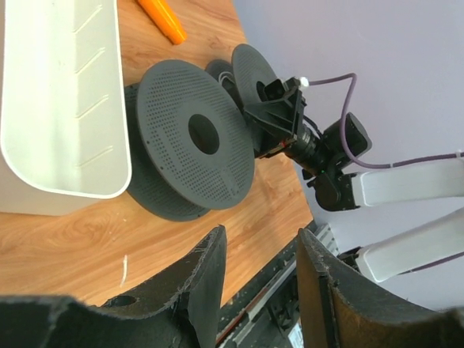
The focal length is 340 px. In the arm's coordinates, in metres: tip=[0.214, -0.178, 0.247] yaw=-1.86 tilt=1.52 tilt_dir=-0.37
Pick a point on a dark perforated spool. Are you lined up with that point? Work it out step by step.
Dark perforated spool: pixel (180, 94)
Going straight down, the gripper lands at: (12, 312)
Error right in the picture: about 0.063 m
Error up in the picture: about 0.267 m
Picture right, in the arm's axes = (cos(yaw), sin(yaw)) = (cos(-1.86), sin(-1.86)) = (-0.285, -0.958)
Picture up, in the arm's axes = (-sin(yaw), cos(yaw)) = (0.958, -0.285)
Move = error right * picture right + error up * picture up = 0.063 * (-0.285, -0.958) + 0.267 * (0.958, -0.285) = (0.238, -0.136) m
New position = tip + move = (0.214, -0.178) + (0.238, -0.136) = (0.452, -0.314) m
Distance to move = sqrt(0.238^2 + (-0.136)^2) = 0.274 m
Lined up (within 0.02 m)? 0.274 >= 0.02, so no
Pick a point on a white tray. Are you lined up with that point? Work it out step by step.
White tray: pixel (44, 152)
Going straight down, the gripper lands at: (12, 312)
Error right in the picture: about -0.027 m, ignoring height (the point only appears right of the landing spot because of the viewpoint)
Error up in the picture: about 0.143 m
Picture right, in the arm's axes = (cos(yaw), sin(yaw)) = (cos(-1.86), sin(-1.86)) = (-0.285, -0.958)
Picture up, in the arm's axes = (-sin(yaw), cos(yaw)) = (0.958, -0.285)
Move = error right * picture right + error up * picture up = -0.027 * (-0.285, -0.958) + 0.143 * (0.958, -0.285) = (0.145, -0.015) m
New position = tip + move = (0.214, -0.178) + (0.145, -0.015) = (0.359, -0.193) m
Distance to move = sqrt(0.145^2 + (-0.015)^2) = 0.146 m
Lined up (within 0.02 m)? 0.146 >= 0.02, so no
